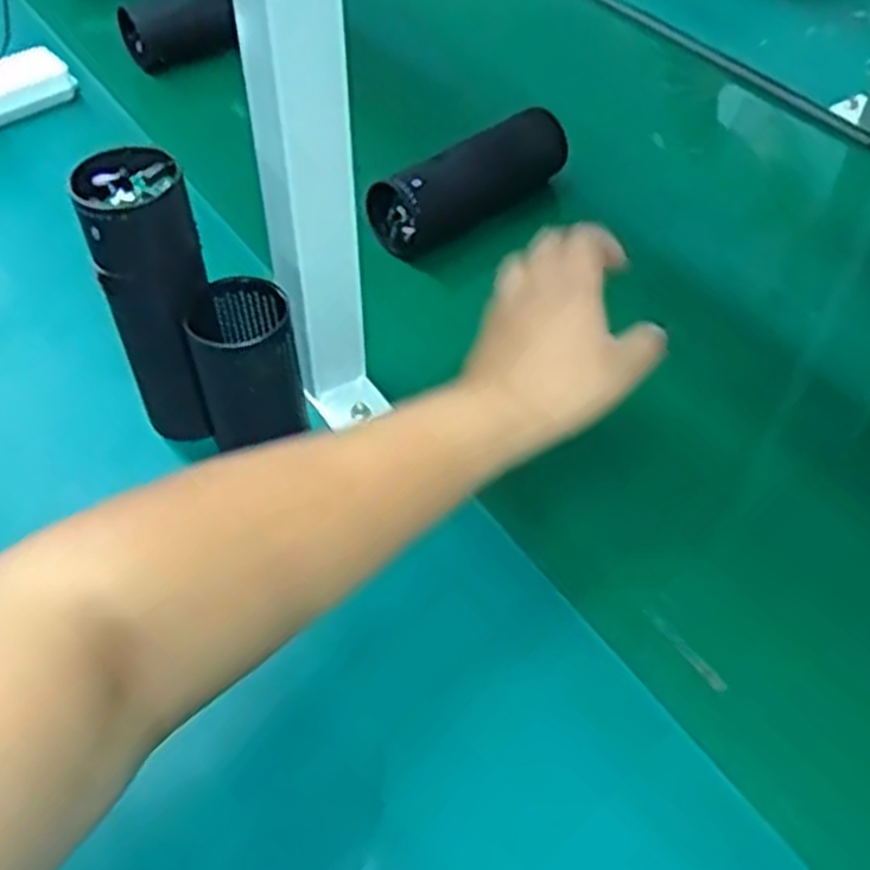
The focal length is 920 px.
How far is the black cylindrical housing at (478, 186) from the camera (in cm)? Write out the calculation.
Opposite edges: (374, 233), (566, 138)
True size ≈ 16.2 cm
Size in pixels = √((566 - 374)² + (233 - 138)²) = 214 px
Depth = focal length · true size / size in pixels = 920 · 16.2 / 214 = 69.6 cm
